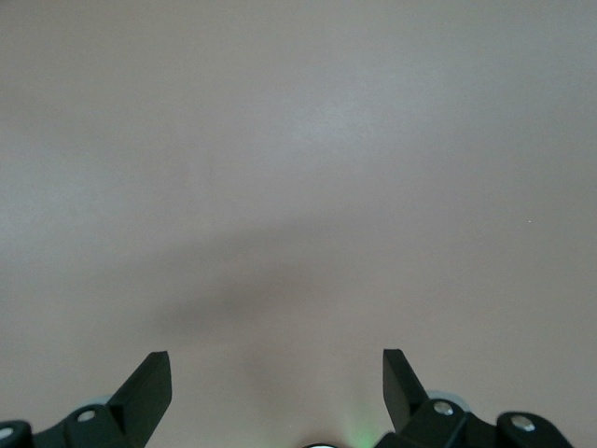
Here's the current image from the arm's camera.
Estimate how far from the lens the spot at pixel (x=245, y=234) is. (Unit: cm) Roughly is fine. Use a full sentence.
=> Looking through the camera, the spot at pixel (x=245, y=234) is about 65 cm away.
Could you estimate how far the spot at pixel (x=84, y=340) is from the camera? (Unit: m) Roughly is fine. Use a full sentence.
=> In this image, the depth of the spot at pixel (x=84, y=340) is roughly 0.68 m.
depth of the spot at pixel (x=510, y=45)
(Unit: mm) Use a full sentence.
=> From the viewpoint of this photo, the spot at pixel (x=510, y=45) is 588 mm away.
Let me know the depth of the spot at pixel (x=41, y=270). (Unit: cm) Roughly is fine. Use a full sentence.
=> Along the camera's viewing axis, the spot at pixel (x=41, y=270) is 66 cm out.
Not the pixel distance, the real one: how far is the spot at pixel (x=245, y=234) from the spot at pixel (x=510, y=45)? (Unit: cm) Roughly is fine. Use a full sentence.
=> The spot at pixel (x=245, y=234) and the spot at pixel (x=510, y=45) sit about 55 cm from each other.
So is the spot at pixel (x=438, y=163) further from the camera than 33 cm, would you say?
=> yep
